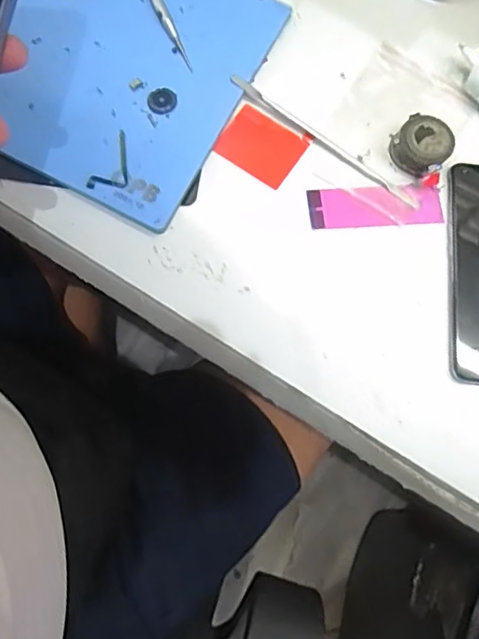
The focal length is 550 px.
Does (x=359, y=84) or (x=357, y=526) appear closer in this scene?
(x=359, y=84)

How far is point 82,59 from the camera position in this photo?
39.5 centimetres

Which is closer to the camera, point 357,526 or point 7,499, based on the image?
point 7,499

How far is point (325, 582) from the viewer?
1.078 metres

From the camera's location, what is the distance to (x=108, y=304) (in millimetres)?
1075

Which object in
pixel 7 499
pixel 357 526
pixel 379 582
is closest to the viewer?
pixel 7 499

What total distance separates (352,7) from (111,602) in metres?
0.517

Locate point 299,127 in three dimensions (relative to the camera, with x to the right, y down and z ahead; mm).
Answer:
(45, -149, 408)

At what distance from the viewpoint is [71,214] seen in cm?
37.7

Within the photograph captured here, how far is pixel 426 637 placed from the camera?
0.732 m

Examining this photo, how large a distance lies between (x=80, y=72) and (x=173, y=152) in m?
0.099

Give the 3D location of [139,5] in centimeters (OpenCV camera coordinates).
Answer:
(-7.9, -25.1, 40.1)

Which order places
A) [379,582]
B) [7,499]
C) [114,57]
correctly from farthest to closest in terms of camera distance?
[379,582] → [114,57] → [7,499]

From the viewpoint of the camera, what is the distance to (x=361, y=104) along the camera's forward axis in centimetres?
41.6

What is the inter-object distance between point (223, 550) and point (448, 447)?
1.000 feet

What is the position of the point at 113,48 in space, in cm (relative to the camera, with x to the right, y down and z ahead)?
(-9.9, -21.3, 39.7)

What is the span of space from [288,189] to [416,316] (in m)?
0.125

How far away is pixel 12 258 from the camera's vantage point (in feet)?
1.977

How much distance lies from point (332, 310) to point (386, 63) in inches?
8.09

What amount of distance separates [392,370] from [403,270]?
0.070 m

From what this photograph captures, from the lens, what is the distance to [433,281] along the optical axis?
1.302 feet

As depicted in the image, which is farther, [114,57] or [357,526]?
[357,526]

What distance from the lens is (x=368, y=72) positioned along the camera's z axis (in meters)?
0.421
